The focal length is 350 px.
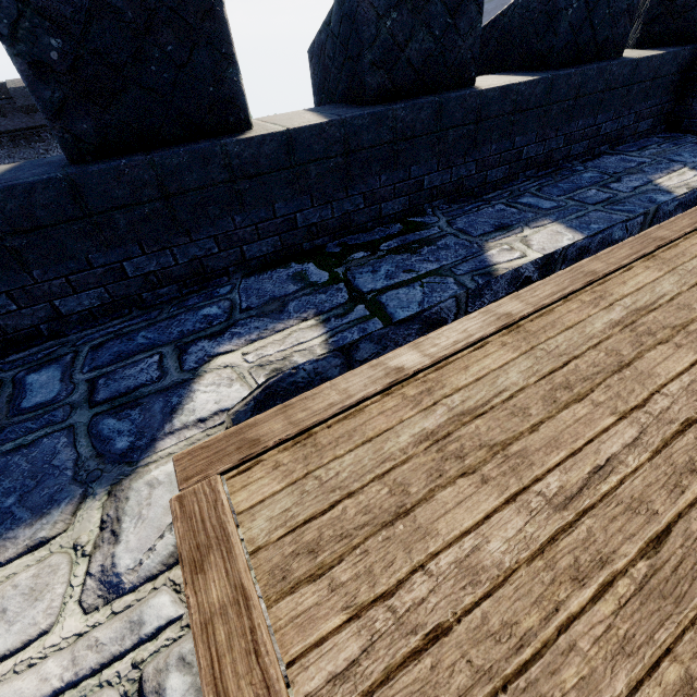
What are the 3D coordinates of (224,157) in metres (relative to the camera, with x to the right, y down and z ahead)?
(-0.94, -1.46, 2.66)

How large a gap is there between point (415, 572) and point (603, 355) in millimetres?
1611

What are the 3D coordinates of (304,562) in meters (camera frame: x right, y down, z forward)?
(-0.17, 0.82, 1.33)

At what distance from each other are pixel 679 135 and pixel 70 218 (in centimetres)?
770

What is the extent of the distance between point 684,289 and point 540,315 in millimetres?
1045

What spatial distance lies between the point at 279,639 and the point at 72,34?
133 inches

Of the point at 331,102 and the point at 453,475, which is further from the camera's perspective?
the point at 331,102

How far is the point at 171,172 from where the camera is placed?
8.35ft

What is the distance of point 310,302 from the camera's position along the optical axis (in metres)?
2.71

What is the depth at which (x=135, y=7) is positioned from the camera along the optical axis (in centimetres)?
220

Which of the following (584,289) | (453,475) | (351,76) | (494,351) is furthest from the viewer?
(351,76)

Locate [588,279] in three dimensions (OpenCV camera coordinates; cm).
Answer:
(173, -50, 252)

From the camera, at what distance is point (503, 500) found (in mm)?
1452

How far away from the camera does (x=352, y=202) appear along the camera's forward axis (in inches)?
134

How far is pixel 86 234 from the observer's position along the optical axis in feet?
8.17

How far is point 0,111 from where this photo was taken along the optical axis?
93.0 ft

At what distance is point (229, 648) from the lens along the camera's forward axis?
1131 millimetres

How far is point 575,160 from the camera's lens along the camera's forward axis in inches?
187

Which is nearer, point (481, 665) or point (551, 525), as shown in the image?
point (481, 665)

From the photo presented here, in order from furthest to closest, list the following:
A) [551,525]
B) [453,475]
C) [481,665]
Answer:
[453,475]
[551,525]
[481,665]

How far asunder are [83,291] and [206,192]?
3.98 ft

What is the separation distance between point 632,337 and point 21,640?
10.4 feet

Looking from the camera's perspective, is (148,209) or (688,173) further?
(688,173)
